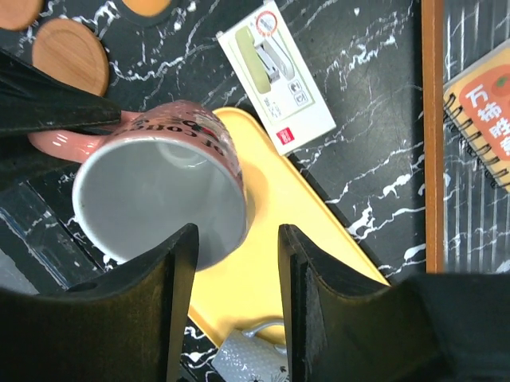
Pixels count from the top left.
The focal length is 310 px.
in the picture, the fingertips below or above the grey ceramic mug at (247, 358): above
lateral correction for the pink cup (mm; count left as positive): 42
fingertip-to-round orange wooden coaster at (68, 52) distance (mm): 302
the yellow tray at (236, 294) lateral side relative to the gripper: left
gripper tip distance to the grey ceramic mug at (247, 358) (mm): 251
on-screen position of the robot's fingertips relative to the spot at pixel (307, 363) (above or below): above
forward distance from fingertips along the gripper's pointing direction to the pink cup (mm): 38
